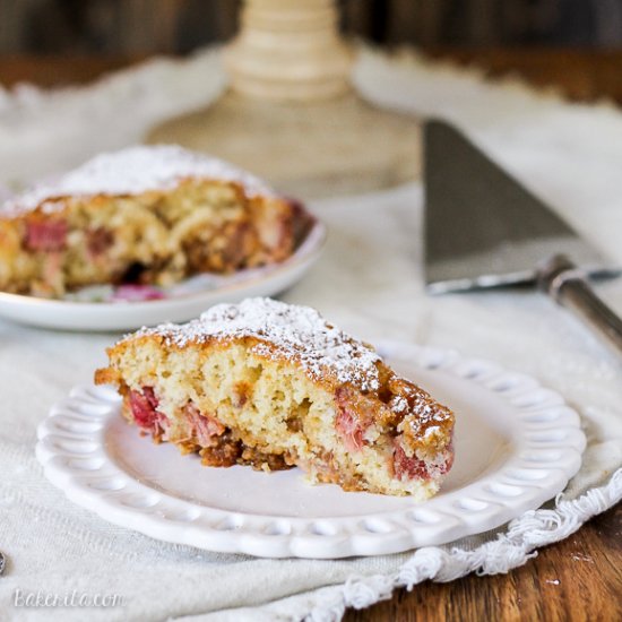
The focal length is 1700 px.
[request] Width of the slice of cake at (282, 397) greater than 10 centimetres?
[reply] No
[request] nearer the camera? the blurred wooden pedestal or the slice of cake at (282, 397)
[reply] slice of cake
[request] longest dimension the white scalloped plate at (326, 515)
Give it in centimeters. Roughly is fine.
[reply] 17
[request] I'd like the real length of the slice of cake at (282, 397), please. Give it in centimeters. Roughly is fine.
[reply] 12
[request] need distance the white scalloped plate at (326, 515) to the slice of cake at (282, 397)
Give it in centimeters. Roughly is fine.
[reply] 5
